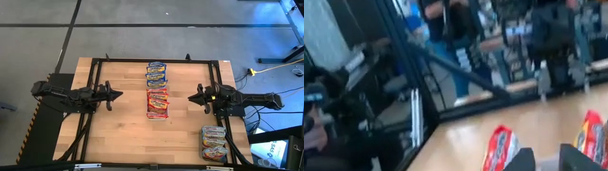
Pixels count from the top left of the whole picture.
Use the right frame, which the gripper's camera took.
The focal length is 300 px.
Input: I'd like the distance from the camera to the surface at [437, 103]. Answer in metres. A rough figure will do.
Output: roughly 0.84 m
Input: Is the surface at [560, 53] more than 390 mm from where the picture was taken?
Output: yes
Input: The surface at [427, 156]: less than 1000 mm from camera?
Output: yes
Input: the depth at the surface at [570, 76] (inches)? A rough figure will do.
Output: roughly 27 in
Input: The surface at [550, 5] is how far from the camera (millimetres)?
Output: roughly 540 mm
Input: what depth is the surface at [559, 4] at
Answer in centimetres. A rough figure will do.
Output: roughly 54 cm
